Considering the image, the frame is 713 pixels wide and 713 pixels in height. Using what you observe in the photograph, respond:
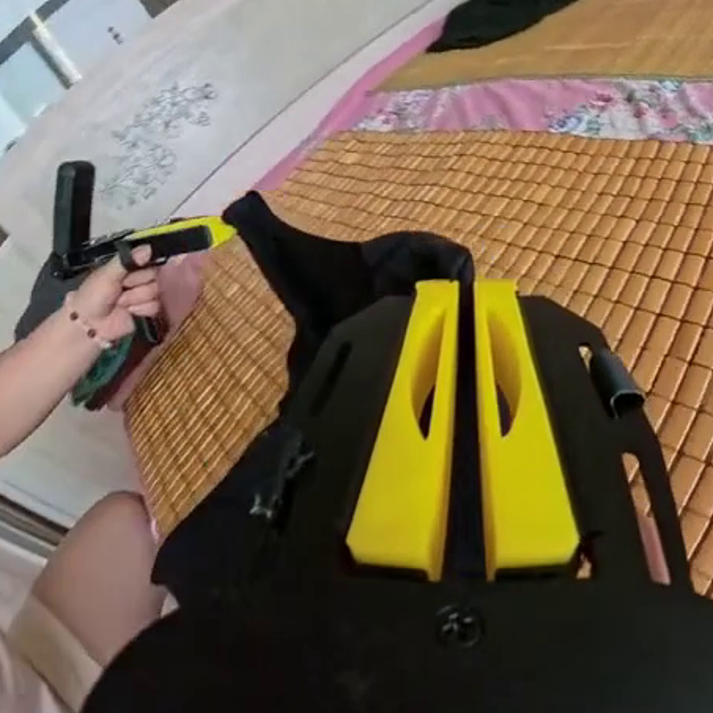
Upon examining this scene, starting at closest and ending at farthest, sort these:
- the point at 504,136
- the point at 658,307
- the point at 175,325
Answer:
1. the point at 658,307
2. the point at 504,136
3. the point at 175,325

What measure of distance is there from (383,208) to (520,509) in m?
0.721

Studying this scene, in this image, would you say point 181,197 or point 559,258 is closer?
point 559,258

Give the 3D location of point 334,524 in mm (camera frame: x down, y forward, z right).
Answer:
(26, 69, -4)

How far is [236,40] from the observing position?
3.285ft

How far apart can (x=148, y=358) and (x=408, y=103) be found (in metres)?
0.836

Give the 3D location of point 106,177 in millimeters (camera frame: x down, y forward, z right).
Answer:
(-419, 1003, -663)

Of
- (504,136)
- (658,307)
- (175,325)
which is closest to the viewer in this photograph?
(658,307)

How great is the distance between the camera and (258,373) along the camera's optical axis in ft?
2.176

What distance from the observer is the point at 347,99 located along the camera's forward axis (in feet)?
3.788

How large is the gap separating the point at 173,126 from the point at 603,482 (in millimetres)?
1255

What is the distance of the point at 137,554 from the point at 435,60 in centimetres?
131.6

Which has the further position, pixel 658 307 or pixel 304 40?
pixel 304 40

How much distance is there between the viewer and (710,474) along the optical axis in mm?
264

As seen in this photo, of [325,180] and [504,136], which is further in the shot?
[325,180]

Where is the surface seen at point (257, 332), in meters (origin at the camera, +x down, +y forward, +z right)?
(-0.036, 0.732, -0.164)

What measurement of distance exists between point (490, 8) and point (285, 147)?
28.84 inches

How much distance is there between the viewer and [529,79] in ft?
2.392

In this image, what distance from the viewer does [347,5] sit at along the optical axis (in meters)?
1.072

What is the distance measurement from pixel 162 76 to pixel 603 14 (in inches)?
44.39

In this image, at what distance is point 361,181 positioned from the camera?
83.9 cm

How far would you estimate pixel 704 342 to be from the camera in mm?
310

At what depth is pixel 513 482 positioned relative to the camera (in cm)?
6.7
